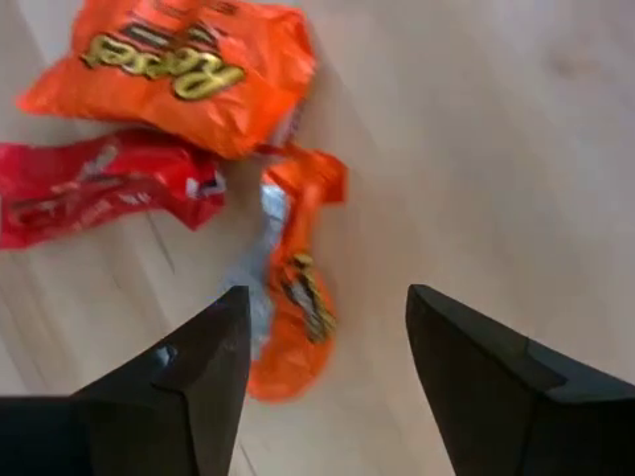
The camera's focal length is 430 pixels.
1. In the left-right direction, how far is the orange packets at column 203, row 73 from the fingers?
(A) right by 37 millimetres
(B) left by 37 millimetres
(B) left by 37 millimetres
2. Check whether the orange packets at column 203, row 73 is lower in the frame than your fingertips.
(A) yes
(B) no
(B) no
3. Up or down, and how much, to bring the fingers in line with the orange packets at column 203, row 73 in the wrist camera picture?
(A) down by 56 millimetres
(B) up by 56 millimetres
(B) up by 56 millimetres
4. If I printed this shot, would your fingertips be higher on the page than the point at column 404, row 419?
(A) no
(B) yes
(B) yes
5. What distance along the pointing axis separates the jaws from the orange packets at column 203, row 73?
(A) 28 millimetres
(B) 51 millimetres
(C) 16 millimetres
(A) 28 millimetres
